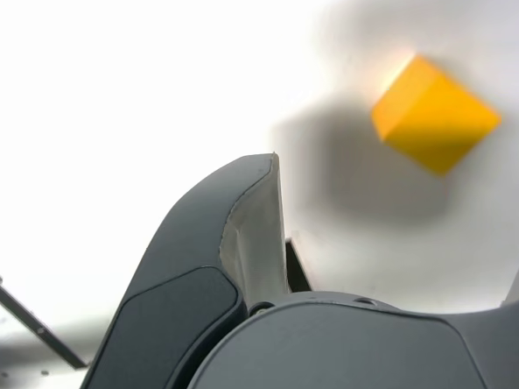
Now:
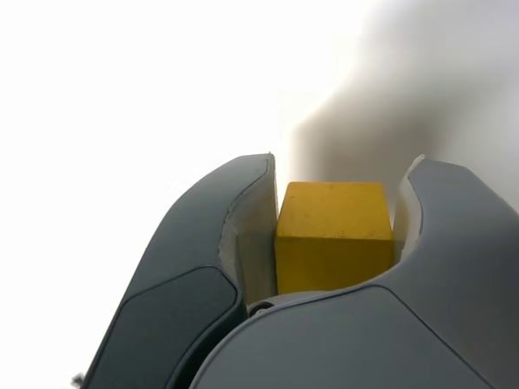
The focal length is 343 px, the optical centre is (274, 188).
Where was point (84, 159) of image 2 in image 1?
[101, 29]
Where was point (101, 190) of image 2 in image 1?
[107, 74]
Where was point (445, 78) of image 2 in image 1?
[509, 98]
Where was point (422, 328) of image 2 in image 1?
on the gripper
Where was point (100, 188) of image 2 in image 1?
[107, 71]
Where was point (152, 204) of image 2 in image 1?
[165, 112]
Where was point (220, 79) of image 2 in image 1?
[309, 6]
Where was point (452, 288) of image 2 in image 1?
on the gripper
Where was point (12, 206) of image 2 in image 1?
out of view
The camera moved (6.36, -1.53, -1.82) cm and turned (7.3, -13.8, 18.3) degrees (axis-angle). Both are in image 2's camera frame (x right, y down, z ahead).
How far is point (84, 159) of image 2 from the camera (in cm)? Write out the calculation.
Match in image 1: (101, 29)
Lens distortion: small
Corrected for the turn = (101, 29) rotated by (-7.3, 13.8, -18.3) degrees = (170, 132)
Disparity in x = 170 - 84 = 86 px
Pixels from centre = 170 - 274 = -104 px
Depth = (focal length × move right - pixels from centre × move ahead) / disparity = (343 × 6.36 - (-104) × (-1.82)) / 86 = (2181.48 - 189.28) / 86 = 1992.2 / 86 = 23.2 cm
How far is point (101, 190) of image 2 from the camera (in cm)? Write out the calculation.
Match in image 1: (107, 74)
Lens distortion: small
Corrected for the turn = (107, 74) rotated by (-7.3, 13.8, -18.3) degrees = (184, 167)
Disparity in x = 184 - 101 = 83 px
Pixels from centre = 184 - 274 = -90 px
Depth = (focal length × move right - pixels from centre × move ahead) / disparity = (343 × 6.36 - (-90) × (-1.82)) / 83 = (2181.48 - 163.8) / 83 = 2017.68 / 83 = 24.3 cm
